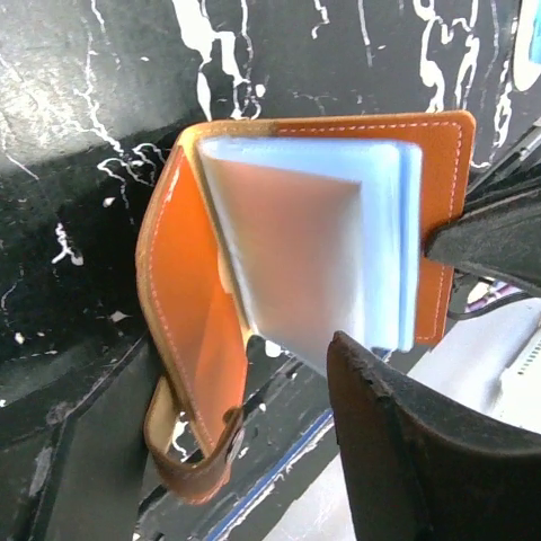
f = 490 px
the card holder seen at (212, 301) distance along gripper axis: 1.5 centimetres
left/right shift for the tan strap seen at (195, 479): left by 1.1 centimetres
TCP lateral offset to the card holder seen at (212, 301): left by 1.0 centimetres
